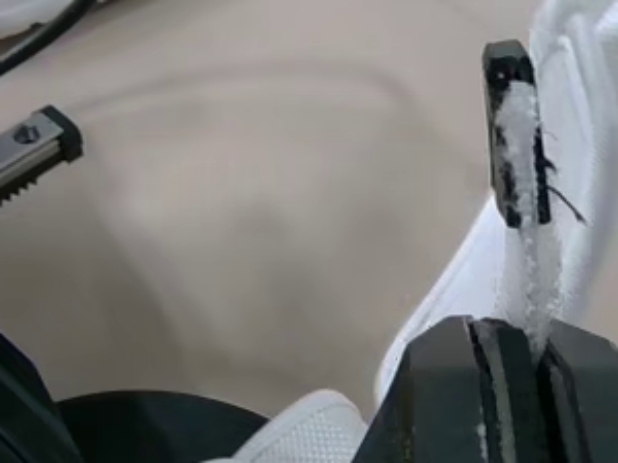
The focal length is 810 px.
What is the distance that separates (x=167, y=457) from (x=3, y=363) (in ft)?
0.13

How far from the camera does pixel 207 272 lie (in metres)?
0.24

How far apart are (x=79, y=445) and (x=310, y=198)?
98mm

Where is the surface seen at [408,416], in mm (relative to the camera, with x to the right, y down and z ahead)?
(9, 16, 68)

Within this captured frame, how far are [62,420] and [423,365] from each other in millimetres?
127

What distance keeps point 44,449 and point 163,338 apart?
2.23 inches

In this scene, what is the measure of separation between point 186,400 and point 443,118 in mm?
126

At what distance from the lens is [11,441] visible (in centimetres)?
17.4

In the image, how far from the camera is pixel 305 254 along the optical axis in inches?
9.23

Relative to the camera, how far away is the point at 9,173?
199 millimetres

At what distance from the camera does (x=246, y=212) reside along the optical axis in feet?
0.82

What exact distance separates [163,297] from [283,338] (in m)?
0.04

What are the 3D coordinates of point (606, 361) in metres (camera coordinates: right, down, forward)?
(0.028, 0.012, 0.073)

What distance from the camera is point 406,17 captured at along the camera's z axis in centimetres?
30.7

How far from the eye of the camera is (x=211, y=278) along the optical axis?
236 millimetres

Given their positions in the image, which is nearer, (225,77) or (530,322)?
(530,322)

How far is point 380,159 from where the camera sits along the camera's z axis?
10.05 inches

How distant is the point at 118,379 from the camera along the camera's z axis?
0.725 ft

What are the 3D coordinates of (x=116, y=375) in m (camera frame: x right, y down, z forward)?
(-0.050, 0.038, 0.222)
